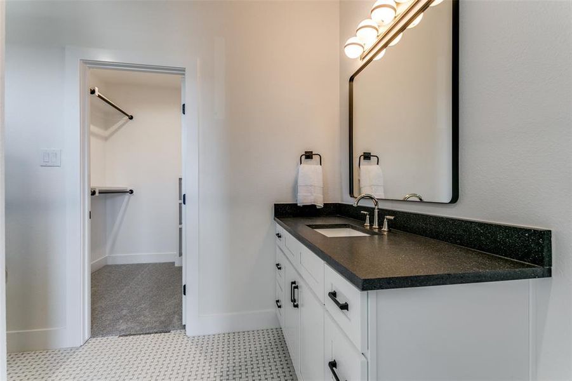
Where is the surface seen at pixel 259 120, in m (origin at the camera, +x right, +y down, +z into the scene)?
(-0.20, -0.51, 1.94)

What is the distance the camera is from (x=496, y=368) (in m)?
0.74

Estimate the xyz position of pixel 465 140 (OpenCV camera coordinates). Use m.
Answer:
(0.68, -0.19, 1.00)

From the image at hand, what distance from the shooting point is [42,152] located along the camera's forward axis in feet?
5.54

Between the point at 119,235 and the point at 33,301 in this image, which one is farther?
the point at 119,235

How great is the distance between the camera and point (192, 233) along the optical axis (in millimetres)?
1853

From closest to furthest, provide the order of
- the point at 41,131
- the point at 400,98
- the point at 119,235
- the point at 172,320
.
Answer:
the point at 400,98 < the point at 41,131 < the point at 172,320 < the point at 119,235

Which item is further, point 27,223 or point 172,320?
point 172,320

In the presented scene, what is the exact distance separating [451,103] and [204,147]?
1.48 metres

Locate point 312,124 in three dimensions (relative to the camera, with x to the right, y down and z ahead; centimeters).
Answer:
(20, -51, 202)

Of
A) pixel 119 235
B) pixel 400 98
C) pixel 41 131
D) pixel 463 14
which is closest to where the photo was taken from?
pixel 463 14

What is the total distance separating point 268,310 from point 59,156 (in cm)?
177

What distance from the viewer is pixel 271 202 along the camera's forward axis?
1.97 meters

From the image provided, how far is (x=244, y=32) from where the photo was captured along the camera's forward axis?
1913mm

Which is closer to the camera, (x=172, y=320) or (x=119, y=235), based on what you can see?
(x=172, y=320)

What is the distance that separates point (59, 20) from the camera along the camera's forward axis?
1710mm

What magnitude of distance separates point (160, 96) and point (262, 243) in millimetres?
2685

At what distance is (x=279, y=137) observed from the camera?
1.97 meters

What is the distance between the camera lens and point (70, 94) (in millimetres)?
1712

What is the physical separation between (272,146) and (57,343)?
76.4 inches

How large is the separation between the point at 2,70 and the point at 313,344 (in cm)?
171

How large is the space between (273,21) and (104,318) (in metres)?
2.62

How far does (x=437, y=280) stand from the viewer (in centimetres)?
67
